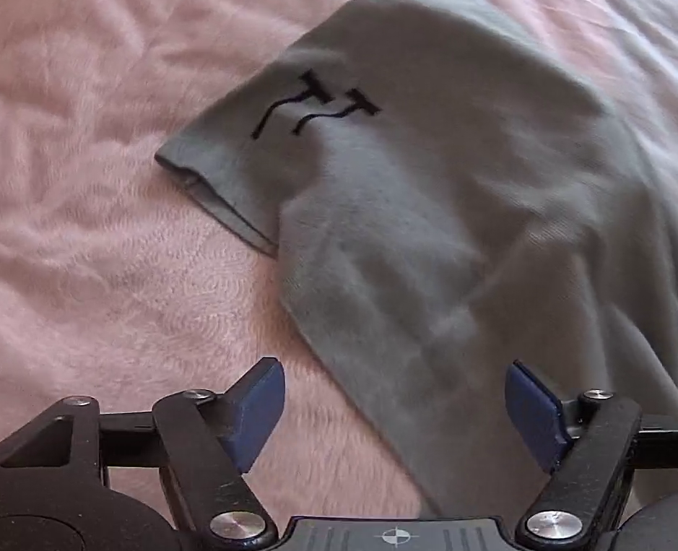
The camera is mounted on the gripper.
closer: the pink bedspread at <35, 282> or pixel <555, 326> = pixel <555, 326>
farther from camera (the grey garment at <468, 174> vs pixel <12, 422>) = grey garment at <468, 174>
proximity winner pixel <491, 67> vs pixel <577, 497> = pixel <577, 497>
